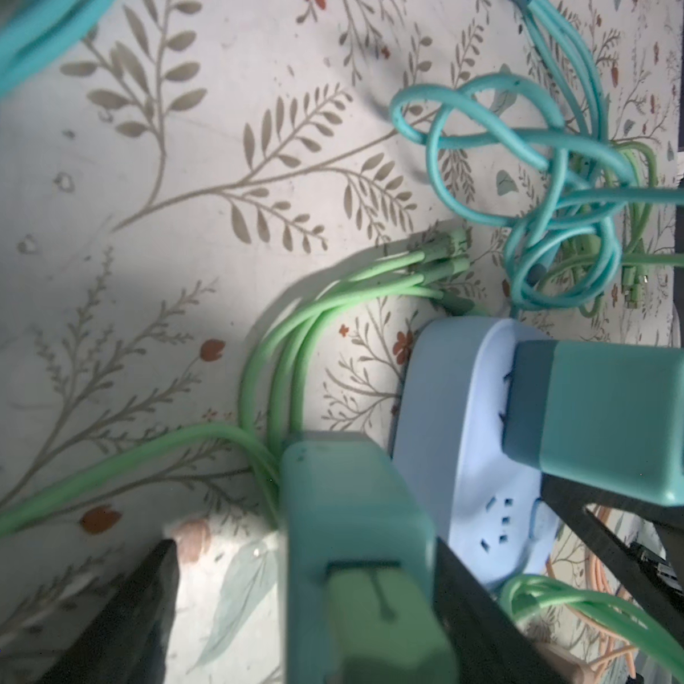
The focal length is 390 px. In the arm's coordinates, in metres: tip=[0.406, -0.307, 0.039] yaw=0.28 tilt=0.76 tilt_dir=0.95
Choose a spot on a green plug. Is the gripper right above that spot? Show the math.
Green plug: at (348, 533)
Where the gripper would land: (249, 528)
Offset right in the picture ≈ -0.004 m
Offset up in the picture ≈ 0.017 m
Picture right, in the arm's axes = (cos(yaw), sin(yaw)) = (cos(0.28), sin(0.28)) = (0.961, 0.276)
Picture up, in the arm's axes = (-sin(yaw), cos(yaw)) = (-0.276, 0.961)
Move = offset right × picture right + offset up × picture up = -0.004 × (0.961, 0.276) + 0.017 × (-0.276, 0.961) = (-0.009, 0.015) m
New position = tip + move = (0.406, -0.307) + (-0.009, 0.015) = (0.397, -0.292) m
Length of the move = √((-0.009)² + 0.015²) = 0.017 m
Lined up (within 0.02 m)? 0.017 < 0.02, so yes
